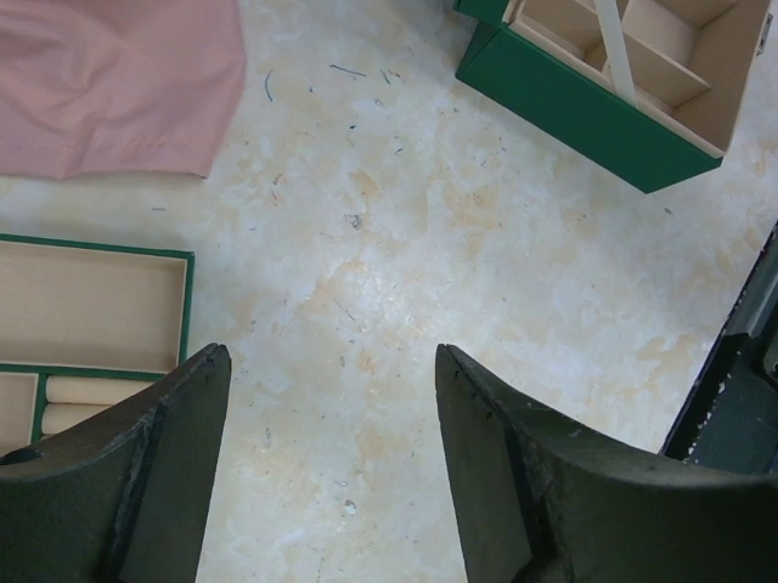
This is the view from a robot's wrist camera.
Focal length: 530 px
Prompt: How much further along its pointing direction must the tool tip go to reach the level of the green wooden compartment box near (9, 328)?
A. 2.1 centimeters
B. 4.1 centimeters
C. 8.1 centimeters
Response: C

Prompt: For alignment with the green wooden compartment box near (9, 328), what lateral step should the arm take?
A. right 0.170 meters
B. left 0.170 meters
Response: B

